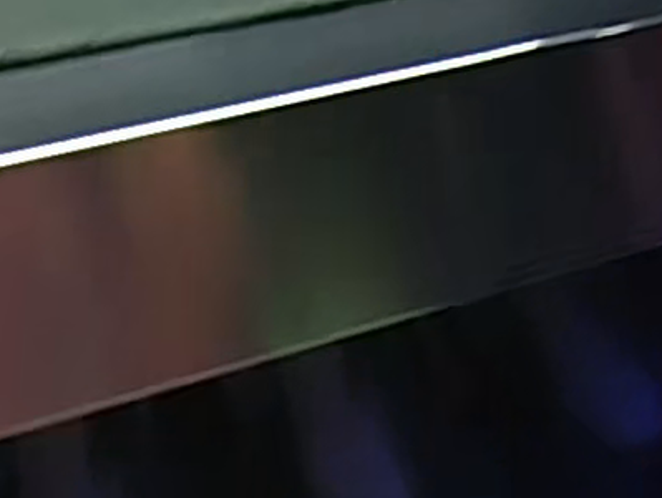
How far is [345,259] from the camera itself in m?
0.66

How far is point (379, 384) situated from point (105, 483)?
0.624ft

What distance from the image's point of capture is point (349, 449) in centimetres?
77.5

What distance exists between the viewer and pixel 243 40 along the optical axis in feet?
1.14

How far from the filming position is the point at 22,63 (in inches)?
13.15

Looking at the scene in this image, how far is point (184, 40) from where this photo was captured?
345mm

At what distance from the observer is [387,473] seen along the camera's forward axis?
0.77 m

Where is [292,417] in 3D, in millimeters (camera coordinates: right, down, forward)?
(-25, 112, 777)

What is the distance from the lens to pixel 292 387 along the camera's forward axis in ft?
2.56

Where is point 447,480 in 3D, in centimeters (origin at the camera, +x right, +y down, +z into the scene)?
(7.8, 15.4, 78.1)

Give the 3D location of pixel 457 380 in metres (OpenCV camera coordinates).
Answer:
(0.088, 0.091, 0.803)

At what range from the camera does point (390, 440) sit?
2.557 ft

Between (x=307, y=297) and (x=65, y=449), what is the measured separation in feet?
0.65

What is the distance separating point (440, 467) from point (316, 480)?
0.09m

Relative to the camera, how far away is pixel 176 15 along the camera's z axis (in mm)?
355
